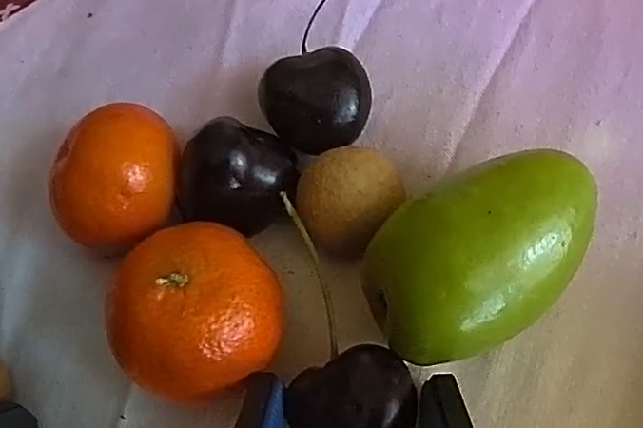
Prompt: To bring the dark cherry at x=238, y=172 to the green mango at x=480, y=254, should the robot move it toward the left or the right side of the image?
Response: Right.

Prompt: Is the green mango at x=480, y=254 less than 2 centimeters wide? Answer yes or no.
Response: No.

Prompt: With the green mango at x=480, y=254 as the reference, is the dark cherry at x=238, y=172 down or up on screen?
Response: Up.

